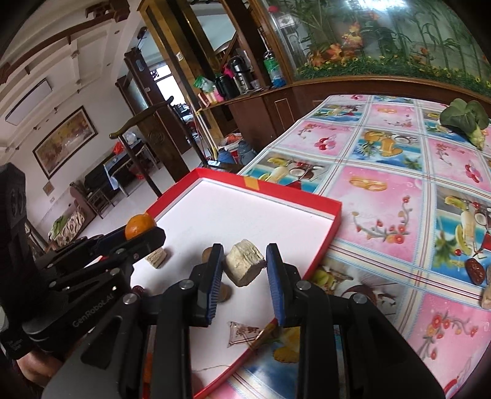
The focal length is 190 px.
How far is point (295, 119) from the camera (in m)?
1.361
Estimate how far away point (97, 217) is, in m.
3.092
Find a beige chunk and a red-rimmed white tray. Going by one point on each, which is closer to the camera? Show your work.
Beige chunk: at (244, 262), depth ≈ 10.6 cm
Red-rimmed white tray: at (212, 207), depth ≈ 27.5 cm
Compare the depths: 10.6 < 27.5
Answer: beige chunk
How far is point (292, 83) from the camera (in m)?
1.175
